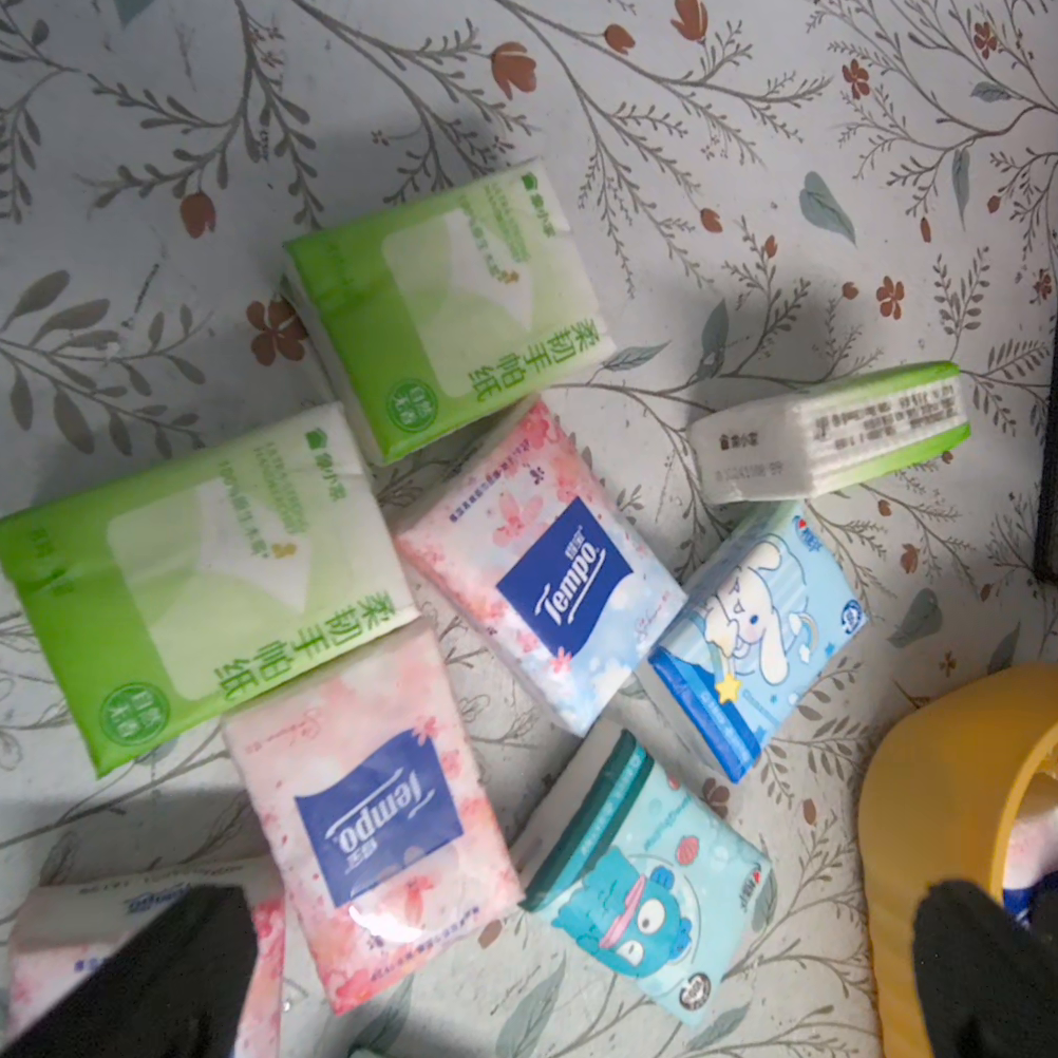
Question: Give your best guess for how wide the green packet at pixel (x=216, y=572) is. No need to be exact. Answer in a sentence.
Answer: My estimate is 5 cm.

Question: Need the pink packet at pixel (x=351, y=752)'s length. No need to be exact. Tell me briefly.
Answer: Around 7 cm long.

Question: Measure the pale blue packet at pixel (x=639, y=871) for me, longest side. No need to be exact. Tell me briefly.
Answer: 8 cm.

Question: Say the depth of the green packet at pixel (x=216, y=572). No need to be exact. Tell me briefly.
Answer: 15 cm, roughly.

Question: Which is at less depth: the pale blue packet at pixel (x=639, y=871) or the pink packet at pixel (x=351, y=752)? Answer in a sentence.
Answer: Pretty sure it's the pink packet.

